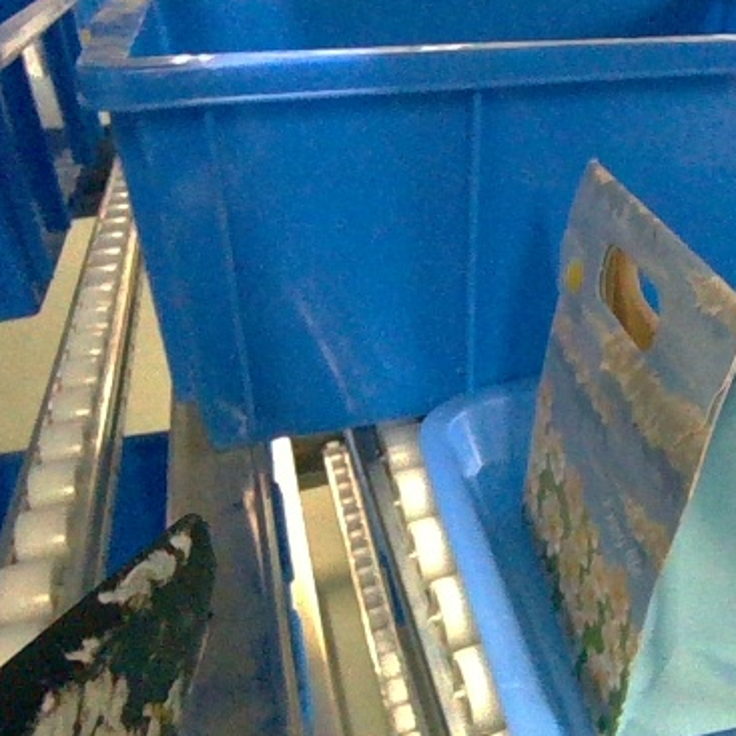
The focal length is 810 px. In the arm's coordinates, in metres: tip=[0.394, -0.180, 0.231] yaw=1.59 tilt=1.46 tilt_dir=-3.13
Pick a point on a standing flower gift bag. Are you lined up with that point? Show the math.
Standing flower gift bag: pixel (646, 500)
Where the gripper would land if it went straight down: below the picture
Gap right in the picture ~ 0.039 m
Gap up in the picture ~ 0.088 m
Picture right, in the arm's axes = (cos(yaw), sin(yaw)) = (cos(1.59), sin(1.59)) = (-0.019, 1.000)
Picture up, in the arm's axes = (-sin(yaw), cos(yaw)) = (-1.000, -0.019)
Move = gap right * picture right + gap up * picture up = 0.039 * (-0.019, 1.000) + 0.088 * (-1.000, -0.019) = (-0.089, 0.037) m
Target = tip + move = (0.394, -0.180) + (-0.089, 0.037) = (0.305, -0.143) m
Length of the move = sqrt((-0.089)**2 + 0.037**2) = 0.096 m
Lined up (within 0.02 m)? 0.096 >= 0.02, so no
